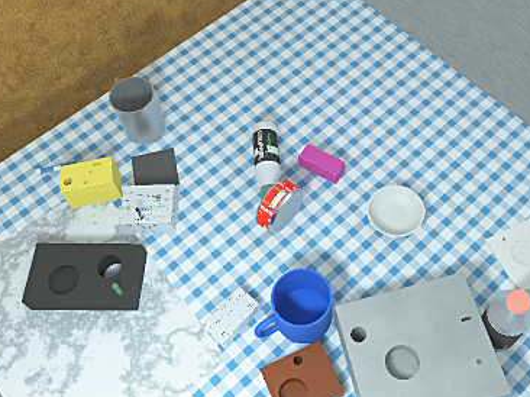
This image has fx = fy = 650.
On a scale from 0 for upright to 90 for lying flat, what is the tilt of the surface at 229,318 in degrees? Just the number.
90
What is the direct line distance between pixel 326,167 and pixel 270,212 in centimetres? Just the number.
14
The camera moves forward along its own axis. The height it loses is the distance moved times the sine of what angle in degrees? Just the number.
62
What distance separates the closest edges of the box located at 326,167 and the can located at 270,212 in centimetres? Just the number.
6
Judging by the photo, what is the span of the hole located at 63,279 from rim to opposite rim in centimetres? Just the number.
5
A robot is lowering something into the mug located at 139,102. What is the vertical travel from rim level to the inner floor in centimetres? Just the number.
9
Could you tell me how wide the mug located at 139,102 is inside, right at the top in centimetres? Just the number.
7
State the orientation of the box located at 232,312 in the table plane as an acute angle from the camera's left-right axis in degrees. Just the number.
47
